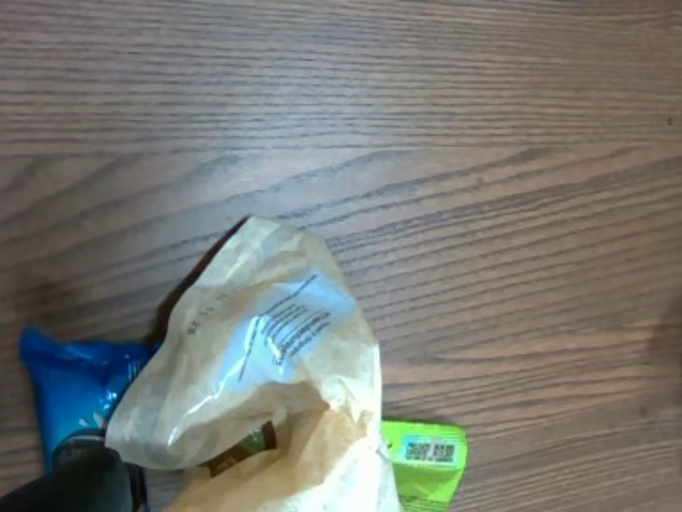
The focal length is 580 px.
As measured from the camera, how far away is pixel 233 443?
0.252 m

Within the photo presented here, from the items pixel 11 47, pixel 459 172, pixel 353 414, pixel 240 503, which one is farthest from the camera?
pixel 459 172

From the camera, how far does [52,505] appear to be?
7.9 cm

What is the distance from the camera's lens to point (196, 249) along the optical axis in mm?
304

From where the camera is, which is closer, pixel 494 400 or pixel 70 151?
pixel 70 151

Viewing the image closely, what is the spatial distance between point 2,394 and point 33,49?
0.157 metres

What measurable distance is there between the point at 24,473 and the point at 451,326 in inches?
8.90

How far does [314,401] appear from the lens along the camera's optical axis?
0.246m

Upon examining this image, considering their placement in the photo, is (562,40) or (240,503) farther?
(562,40)

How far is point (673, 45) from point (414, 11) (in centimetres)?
19.0

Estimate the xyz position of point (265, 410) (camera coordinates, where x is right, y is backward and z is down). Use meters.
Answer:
(-0.031, -0.251, 0.066)

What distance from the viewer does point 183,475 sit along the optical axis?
29.5 cm

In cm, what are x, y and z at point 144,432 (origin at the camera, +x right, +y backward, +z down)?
(-8.1, -25.4, 7.4)

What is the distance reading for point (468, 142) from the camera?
338 mm

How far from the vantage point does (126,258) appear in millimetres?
297

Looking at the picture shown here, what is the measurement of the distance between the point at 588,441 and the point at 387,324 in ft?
0.546

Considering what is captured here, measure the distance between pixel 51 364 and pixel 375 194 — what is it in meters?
0.177

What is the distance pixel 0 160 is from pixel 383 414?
225 mm

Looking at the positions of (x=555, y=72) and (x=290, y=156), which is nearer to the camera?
(x=290, y=156)

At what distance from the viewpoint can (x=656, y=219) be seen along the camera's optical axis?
37.3 centimetres

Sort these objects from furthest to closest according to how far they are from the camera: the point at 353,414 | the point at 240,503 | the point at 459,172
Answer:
the point at 459,172 → the point at 353,414 → the point at 240,503

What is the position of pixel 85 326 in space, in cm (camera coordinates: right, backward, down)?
(-11.9, -29.4, 3.4)

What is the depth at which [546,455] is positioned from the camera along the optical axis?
14.13 inches
